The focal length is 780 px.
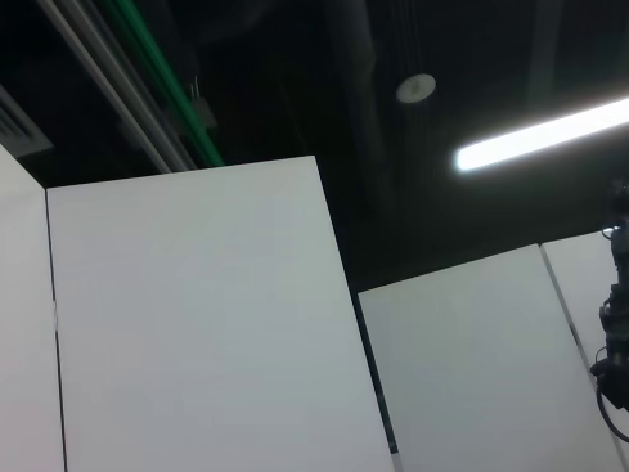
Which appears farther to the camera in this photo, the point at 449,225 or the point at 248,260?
the point at 449,225

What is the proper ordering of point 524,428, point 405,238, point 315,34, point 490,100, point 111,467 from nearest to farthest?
point 111,467
point 524,428
point 315,34
point 490,100
point 405,238

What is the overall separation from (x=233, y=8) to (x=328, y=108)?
0.811 metres

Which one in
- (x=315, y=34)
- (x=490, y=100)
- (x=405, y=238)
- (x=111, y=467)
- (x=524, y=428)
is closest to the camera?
(x=111, y=467)

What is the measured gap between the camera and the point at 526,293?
1558 millimetres

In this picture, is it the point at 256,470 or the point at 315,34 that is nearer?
the point at 256,470

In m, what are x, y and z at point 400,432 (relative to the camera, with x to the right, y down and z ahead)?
(0.165, 0.378, 1.496)

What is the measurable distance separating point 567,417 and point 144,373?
846mm

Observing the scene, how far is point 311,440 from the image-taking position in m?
0.946

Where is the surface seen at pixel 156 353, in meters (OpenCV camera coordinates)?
(-0.200, 0.148, 0.981)

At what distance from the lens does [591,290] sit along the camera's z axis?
60.37 inches

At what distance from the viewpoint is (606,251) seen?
1558mm

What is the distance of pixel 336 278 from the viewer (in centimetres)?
105.0

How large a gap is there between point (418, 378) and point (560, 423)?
0.269 metres

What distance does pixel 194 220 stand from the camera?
1079 mm

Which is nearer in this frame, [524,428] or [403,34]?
[524,428]

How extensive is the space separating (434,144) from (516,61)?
0.511 meters

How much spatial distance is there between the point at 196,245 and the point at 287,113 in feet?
5.345

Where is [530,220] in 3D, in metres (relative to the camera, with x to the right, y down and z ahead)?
(0.957, -0.067, 3.510)

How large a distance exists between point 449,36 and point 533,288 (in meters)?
1.193

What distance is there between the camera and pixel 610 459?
1.407 metres

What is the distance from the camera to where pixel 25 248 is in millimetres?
966

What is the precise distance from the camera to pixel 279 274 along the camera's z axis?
41.18 inches
